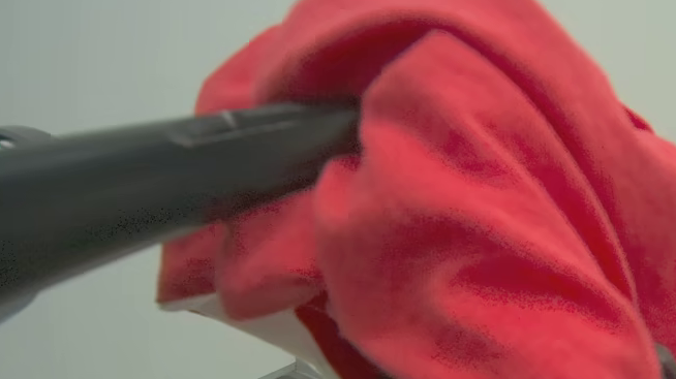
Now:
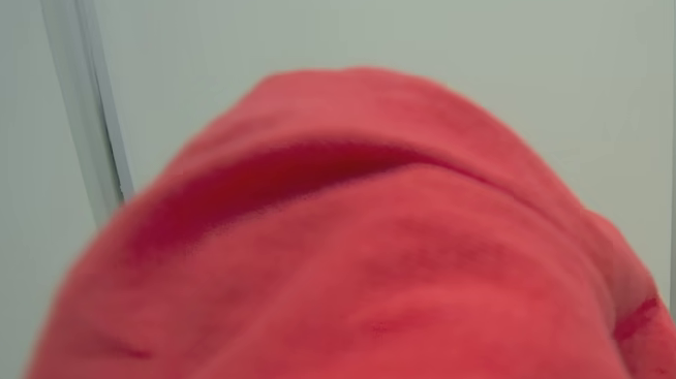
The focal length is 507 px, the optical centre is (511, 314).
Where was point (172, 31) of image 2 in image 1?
out of view
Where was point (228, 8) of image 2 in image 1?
out of view
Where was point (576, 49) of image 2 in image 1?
out of view
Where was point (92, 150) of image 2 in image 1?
hidden
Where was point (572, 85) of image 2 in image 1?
out of view
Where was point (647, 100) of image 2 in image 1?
out of view
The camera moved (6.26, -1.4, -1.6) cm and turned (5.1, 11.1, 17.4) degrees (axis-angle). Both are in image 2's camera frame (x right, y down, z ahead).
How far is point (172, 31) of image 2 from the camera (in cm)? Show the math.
Same point in image 1: out of view, so can't triangulate
Estimated depth ≈ 81.3 cm
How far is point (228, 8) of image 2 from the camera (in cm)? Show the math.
Same point in image 1: out of view, so can't triangulate
Estimated depth ≈ 79.2 cm
